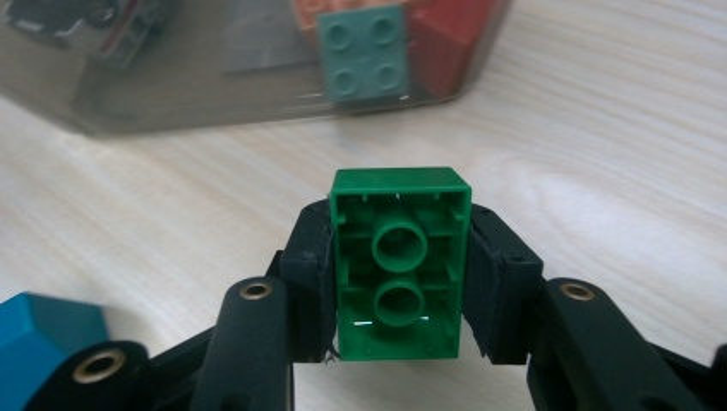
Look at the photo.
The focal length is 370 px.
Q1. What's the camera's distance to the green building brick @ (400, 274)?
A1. about 0.090 metres

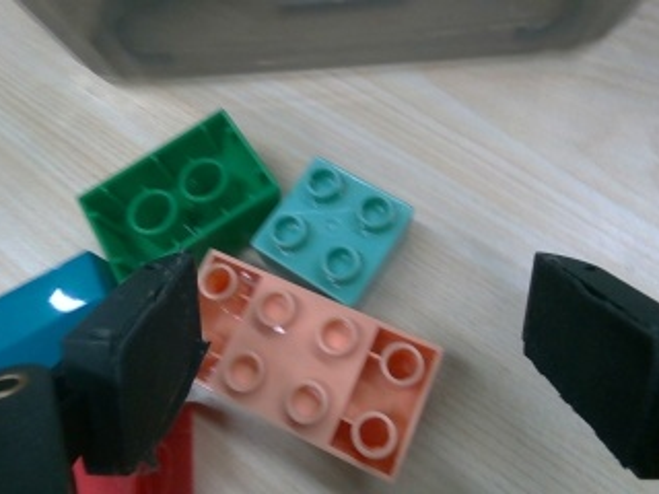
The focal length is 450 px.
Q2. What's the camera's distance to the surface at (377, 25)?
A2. about 0.162 metres

